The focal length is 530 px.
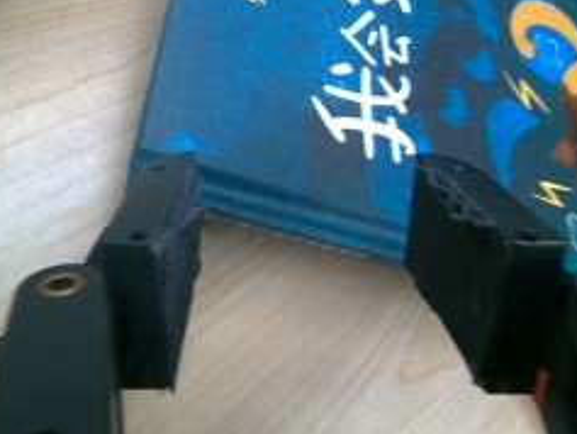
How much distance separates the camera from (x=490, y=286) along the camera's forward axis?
77 millimetres

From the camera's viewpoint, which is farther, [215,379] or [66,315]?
[215,379]

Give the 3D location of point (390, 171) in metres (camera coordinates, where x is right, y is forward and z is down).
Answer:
(0.029, 0.152, -0.013)

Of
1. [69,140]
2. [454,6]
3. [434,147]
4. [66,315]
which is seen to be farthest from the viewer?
[454,6]

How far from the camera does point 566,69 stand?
0.205 m

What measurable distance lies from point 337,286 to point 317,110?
0.056 meters

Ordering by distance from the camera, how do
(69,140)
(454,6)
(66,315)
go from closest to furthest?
(66,315) → (69,140) → (454,6)

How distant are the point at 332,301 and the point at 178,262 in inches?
3.64

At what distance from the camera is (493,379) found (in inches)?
3.18

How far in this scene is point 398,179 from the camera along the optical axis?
151 millimetres

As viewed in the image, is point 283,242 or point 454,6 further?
point 454,6

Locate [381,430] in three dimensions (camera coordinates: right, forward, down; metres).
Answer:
(0.027, 0.161, 0.063)

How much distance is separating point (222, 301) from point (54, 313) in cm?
8.7

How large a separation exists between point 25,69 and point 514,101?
0.158 m

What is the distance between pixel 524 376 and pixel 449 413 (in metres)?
0.102

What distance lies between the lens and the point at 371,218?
14.4cm

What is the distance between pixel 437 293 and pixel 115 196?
9.1cm

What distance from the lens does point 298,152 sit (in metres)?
0.140

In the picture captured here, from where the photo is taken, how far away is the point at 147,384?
0.258 ft

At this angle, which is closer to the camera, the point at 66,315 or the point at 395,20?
the point at 66,315

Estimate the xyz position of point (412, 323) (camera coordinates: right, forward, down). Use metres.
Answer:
(0.040, 0.177, 0.034)

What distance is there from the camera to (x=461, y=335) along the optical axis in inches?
3.38

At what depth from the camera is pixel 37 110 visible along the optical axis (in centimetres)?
14.0
